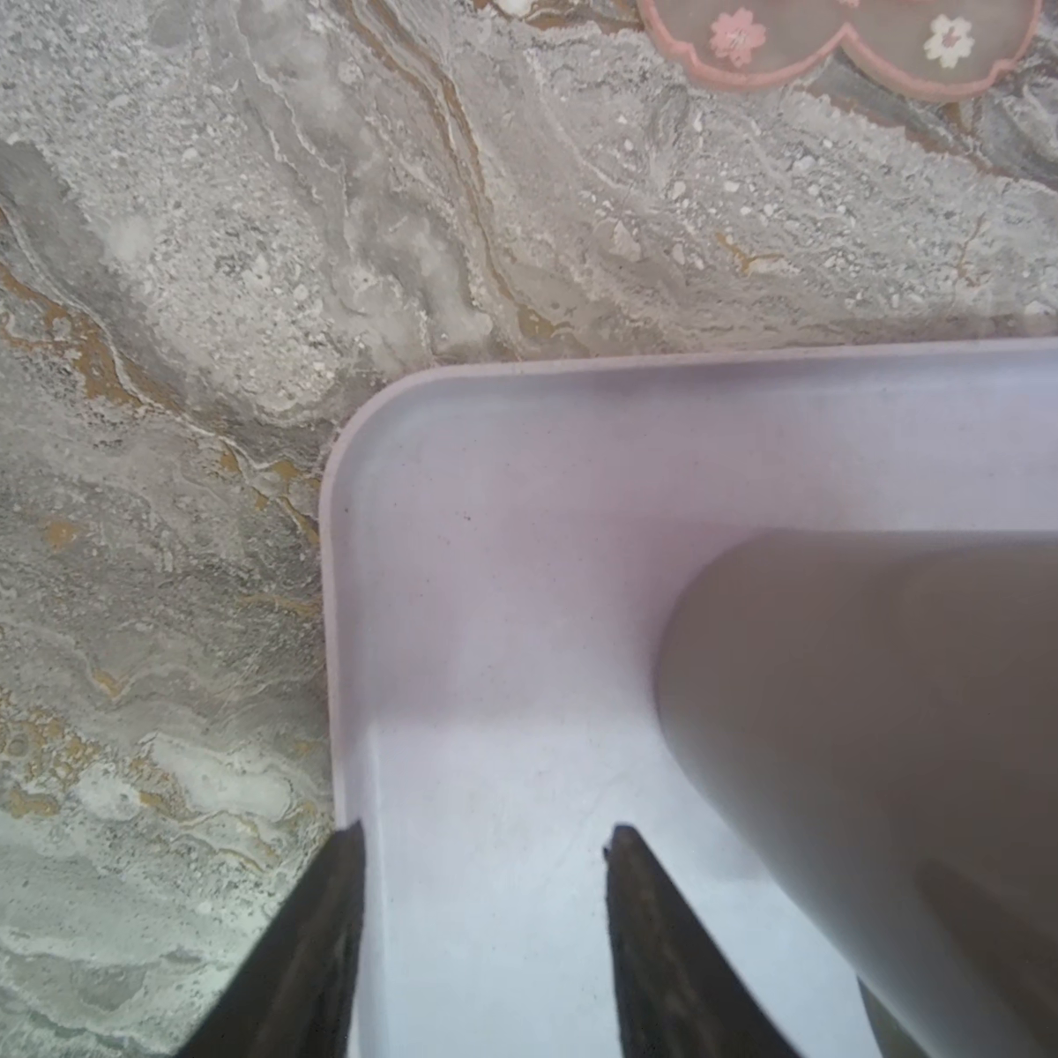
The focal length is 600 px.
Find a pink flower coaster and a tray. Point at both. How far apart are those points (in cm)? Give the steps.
Pink flower coaster: at (936, 49), depth ≈ 17.1 cm
Tray: at (536, 494), depth ≈ 16.2 cm
Gap in the image plane ≈ 16.8 cm
Depth gap = 17.1 − 16.2 = 0.9 cm
Total distance = √(gap in the image plane² + depth gap²) = √(16.8² + 0.9²) = 16.8 cm
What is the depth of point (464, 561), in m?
0.161
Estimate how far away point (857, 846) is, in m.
0.082
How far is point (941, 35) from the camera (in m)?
0.171
